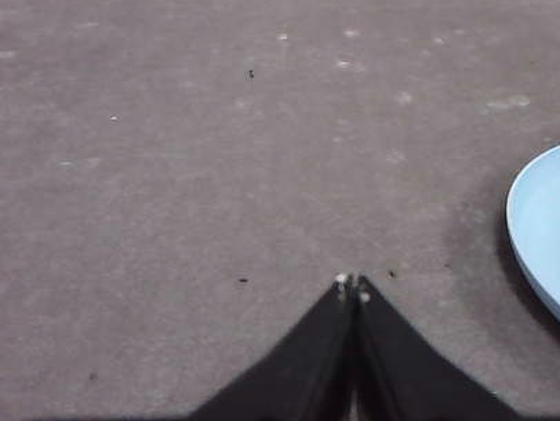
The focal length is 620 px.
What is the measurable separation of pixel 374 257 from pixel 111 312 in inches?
4.97

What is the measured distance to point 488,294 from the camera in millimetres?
289

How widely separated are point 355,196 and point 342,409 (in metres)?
0.257

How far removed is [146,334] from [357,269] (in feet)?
0.333

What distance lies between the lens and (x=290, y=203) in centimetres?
35.9

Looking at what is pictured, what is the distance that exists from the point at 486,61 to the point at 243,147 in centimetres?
23.8

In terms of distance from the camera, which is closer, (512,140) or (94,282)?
(94,282)

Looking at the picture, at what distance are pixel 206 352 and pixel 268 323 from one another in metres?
0.029

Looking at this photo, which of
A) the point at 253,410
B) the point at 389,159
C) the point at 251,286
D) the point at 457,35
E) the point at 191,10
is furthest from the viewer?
the point at 191,10

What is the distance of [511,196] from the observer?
30.9 centimetres

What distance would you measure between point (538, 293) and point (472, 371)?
0.158 feet

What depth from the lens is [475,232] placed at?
1.075ft

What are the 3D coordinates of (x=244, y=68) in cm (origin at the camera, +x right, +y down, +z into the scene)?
(-2.9, -11.8, 51.9)

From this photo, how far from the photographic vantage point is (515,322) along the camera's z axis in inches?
10.81

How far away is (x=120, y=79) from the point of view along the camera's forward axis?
0.510 metres

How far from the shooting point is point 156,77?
0.510m

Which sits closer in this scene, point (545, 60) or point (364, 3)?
point (545, 60)

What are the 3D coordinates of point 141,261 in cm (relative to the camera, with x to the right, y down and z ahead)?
(-6.8, 2.5, 32.6)

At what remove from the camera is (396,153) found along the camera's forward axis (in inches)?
15.63

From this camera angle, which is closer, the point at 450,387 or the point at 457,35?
the point at 450,387

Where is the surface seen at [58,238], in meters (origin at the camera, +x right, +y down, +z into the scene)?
(-0.115, 0.014, 0.347)

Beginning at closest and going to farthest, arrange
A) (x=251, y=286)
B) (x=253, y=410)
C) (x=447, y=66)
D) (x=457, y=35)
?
(x=253, y=410) → (x=251, y=286) → (x=447, y=66) → (x=457, y=35)

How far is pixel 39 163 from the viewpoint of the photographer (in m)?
0.410
